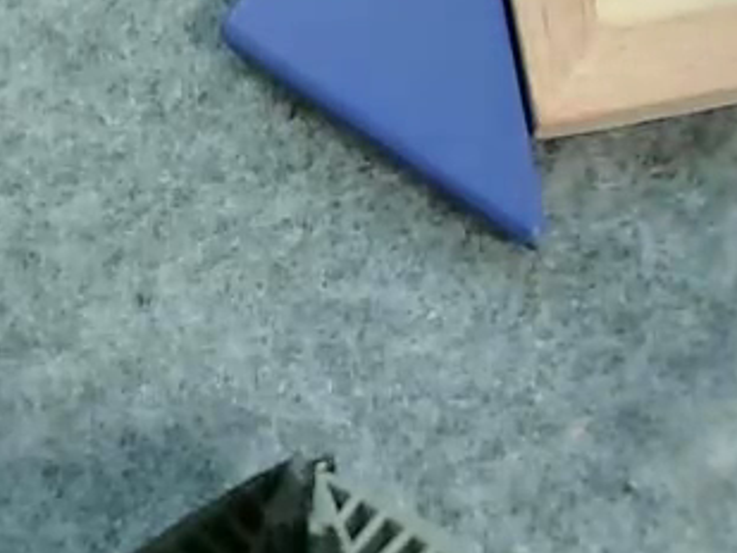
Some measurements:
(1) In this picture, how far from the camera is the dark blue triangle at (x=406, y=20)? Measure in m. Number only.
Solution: 0.129
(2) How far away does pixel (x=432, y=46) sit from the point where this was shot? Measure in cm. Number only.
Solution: 12.8
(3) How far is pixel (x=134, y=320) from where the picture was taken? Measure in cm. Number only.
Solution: 13.6
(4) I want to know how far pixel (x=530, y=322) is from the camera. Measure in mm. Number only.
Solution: 132
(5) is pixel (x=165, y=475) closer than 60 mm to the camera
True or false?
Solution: False.
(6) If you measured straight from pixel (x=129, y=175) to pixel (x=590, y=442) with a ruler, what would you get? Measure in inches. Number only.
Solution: 2.6
